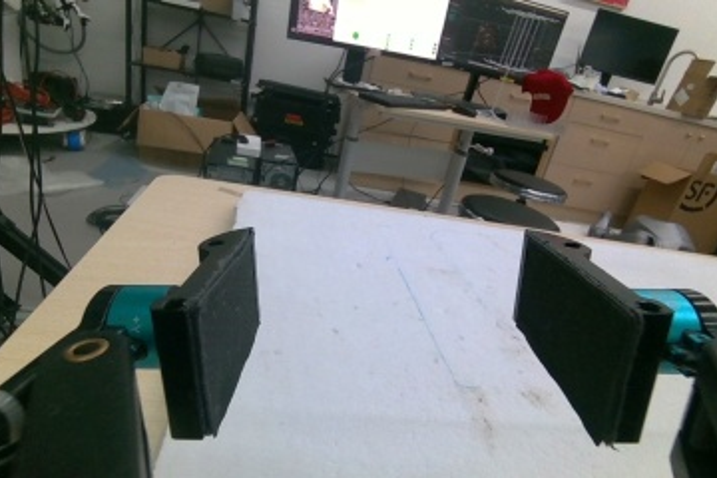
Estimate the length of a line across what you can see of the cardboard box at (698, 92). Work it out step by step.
True size ≈ 26.6 cm
Opposite edges: (683, 78), (712, 105)
Size in the image = √((712 − 683)² + (105 − 78)²) = 40 px
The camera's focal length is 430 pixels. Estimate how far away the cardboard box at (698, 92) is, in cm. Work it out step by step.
Depth = focal length × true size / size in the image = 430 × 26.6 / 40 = 285.9 cm
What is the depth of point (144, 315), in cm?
7.9
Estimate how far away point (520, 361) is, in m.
0.262
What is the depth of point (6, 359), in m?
0.212
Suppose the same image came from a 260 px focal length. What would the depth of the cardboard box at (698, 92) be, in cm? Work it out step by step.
Depth = focal length × true size / size in the image = 260 × 26.6 / 40 = 172.9 cm
